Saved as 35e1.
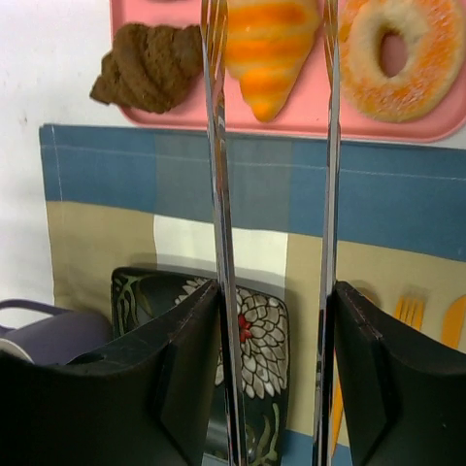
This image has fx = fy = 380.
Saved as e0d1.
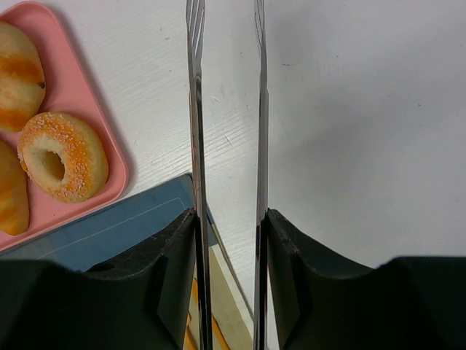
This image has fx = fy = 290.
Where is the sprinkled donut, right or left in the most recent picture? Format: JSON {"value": "left"}
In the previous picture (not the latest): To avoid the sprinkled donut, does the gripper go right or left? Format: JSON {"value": "left"}
